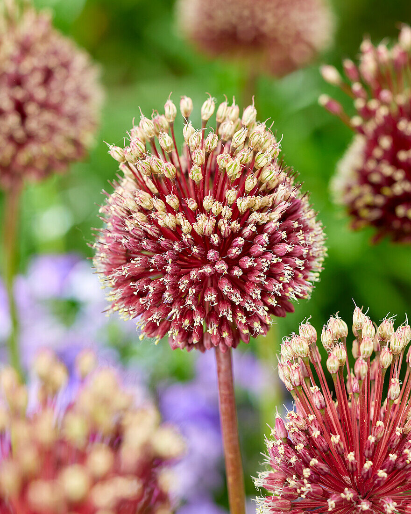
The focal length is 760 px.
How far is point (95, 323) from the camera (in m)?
0.31
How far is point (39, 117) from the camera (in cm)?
25.7
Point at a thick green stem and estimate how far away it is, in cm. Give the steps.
Position in the image: (12, 267)
Endpoints: (10, 185), (20, 373)
Size in the image = √((20 − 10)² + (373 − 185)²) = 188 px
True size ≈ 6.6 cm
Distance = focal length × true size / size in the image = 760 × 6.6 / 188 = 26.7 cm
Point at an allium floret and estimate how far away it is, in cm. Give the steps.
Position in the image: (207, 230)
Endpoints: (188, 98), (221, 349)
Size in the image = √((221 − 188)² + (349 − 98)²) = 253 px
True size ≈ 5.9 cm
Distance = focal length × true size / size in the image = 760 × 5.9 / 253 = 17.7 cm
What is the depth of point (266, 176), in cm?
17.6
